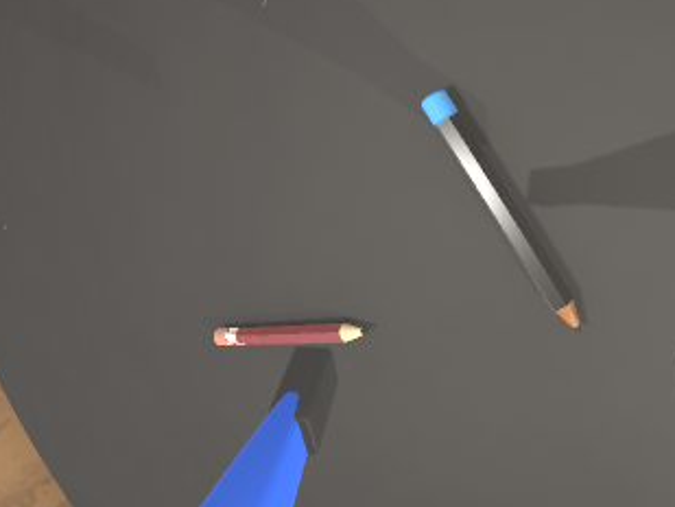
What's the camera depth reading for the pencil @ [501, 206]? 175 millimetres
What's the z-distance of the spot at pixel [416, 184] from the camera? 200 millimetres
How much distance separates the camera from the spot at pixel [365, 311]? 234 millimetres
Which lies at the greater depth: the spot at pixel [20, 73] or the spot at pixel [457, 116]? The spot at pixel [20, 73]
How far is it from the spot at pixel [617, 466] over to the pencil @ [501, 206]? 132 millimetres
The spot at pixel [514, 300] — depth? 194 millimetres
